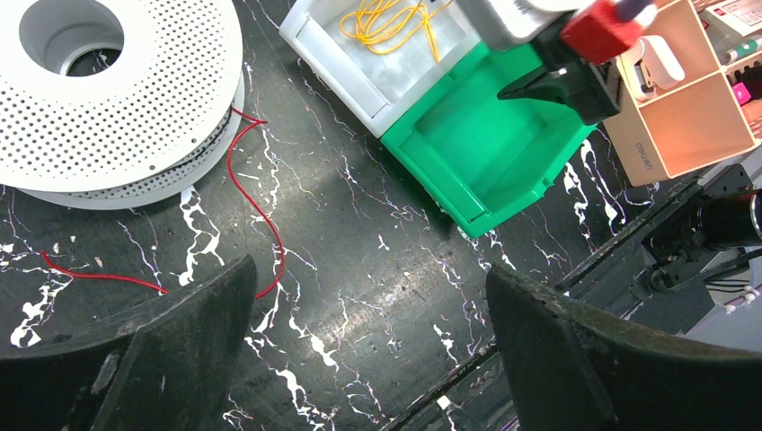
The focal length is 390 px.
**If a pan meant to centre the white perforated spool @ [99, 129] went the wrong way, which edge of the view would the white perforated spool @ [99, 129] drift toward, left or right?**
Left.

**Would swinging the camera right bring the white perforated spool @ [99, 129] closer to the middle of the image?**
No.

